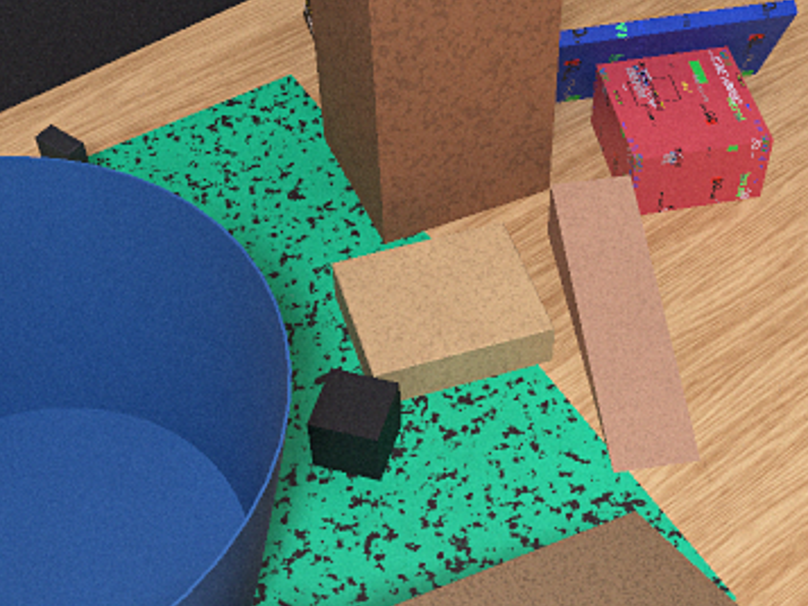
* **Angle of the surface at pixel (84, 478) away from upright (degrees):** 90
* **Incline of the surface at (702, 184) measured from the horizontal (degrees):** 90
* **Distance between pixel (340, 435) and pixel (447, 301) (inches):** 3.7
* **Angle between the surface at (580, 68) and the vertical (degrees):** 25
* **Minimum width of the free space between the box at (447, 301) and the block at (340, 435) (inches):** 0.2
